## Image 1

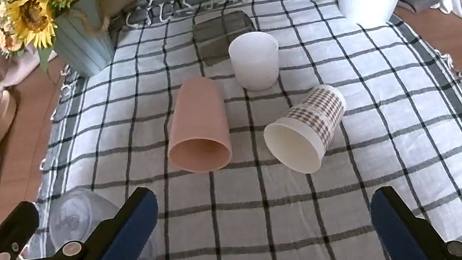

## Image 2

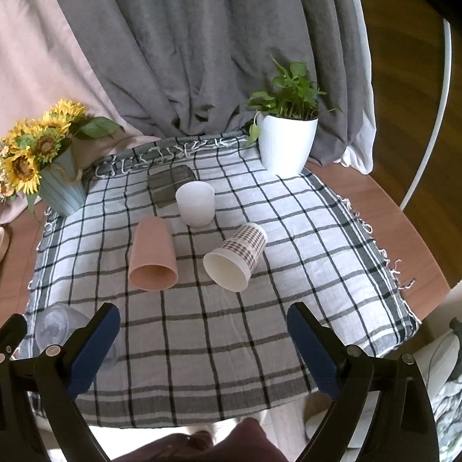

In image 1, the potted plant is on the left.
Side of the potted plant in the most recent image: left.
